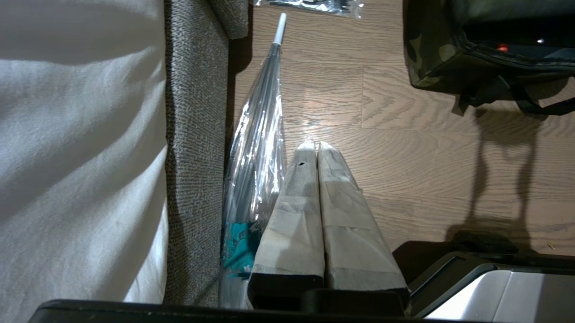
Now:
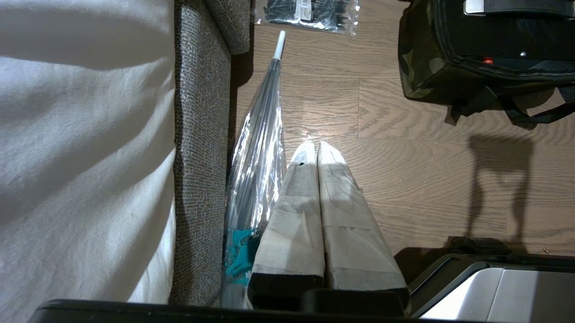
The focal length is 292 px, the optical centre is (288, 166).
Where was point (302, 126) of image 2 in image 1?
[303, 115]
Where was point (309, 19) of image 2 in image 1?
[311, 0]
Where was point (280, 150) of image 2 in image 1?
[280, 140]
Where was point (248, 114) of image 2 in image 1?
[246, 102]
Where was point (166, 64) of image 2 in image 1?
[154, 54]
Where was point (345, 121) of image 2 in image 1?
[348, 111]
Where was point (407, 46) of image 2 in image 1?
[414, 31]
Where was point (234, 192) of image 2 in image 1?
[232, 184]
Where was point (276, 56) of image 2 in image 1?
[277, 41]
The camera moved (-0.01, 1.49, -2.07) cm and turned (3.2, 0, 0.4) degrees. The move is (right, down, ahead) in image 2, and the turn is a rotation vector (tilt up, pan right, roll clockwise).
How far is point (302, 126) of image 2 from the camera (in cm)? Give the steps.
In image 1: (303, 115)
Lens distortion: small
Corrected for the turn = (303, 115) rotated by (-3.2, 0, -0.4) degrees = (303, 132)
Shift in y = 132 - 126 = 6 px, too small to triangulate
Depth by eye ~ 63.2 cm
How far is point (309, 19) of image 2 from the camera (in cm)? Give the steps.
In image 1: (311, 0)
Lens distortion: small
Corrected for the turn = (311, 0) rotated by (-3.2, 0, -0.4) degrees = (309, 21)
Shift in y = 21 - 19 = 2 px, too small to triangulate
Depth by eye ~ 64.0 cm
